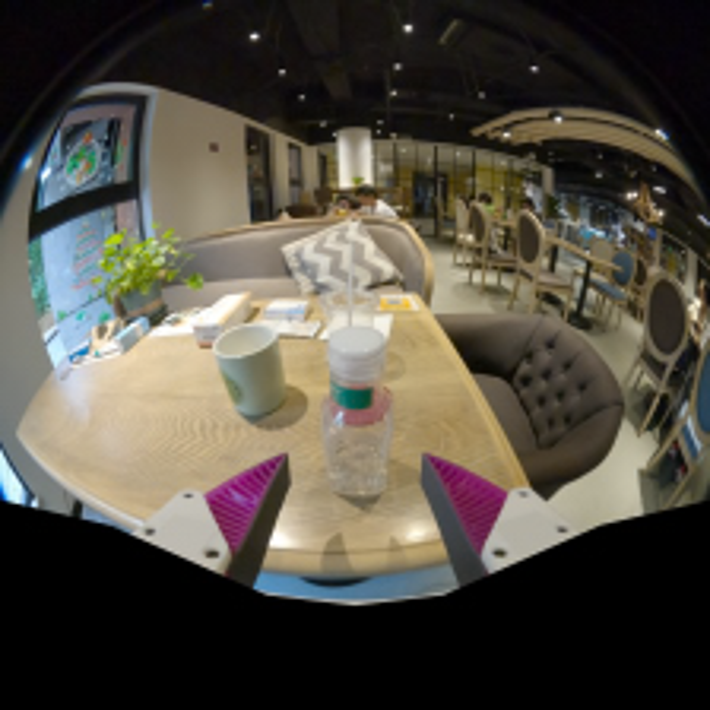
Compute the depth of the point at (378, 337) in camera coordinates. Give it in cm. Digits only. 19
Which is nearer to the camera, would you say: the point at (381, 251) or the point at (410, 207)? point at (381, 251)
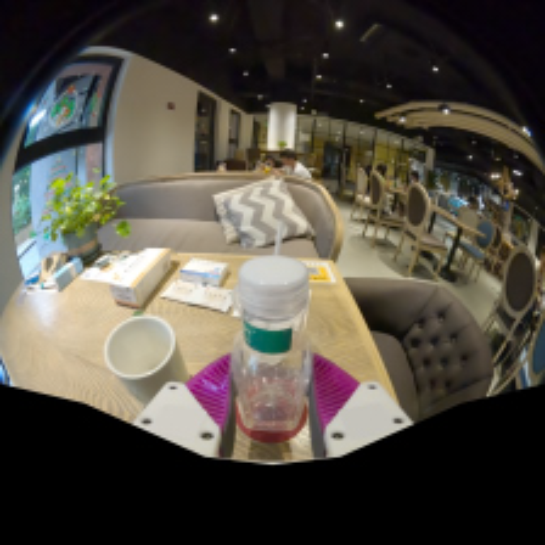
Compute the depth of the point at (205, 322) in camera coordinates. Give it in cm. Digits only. 34
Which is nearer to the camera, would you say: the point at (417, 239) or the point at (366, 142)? point at (417, 239)
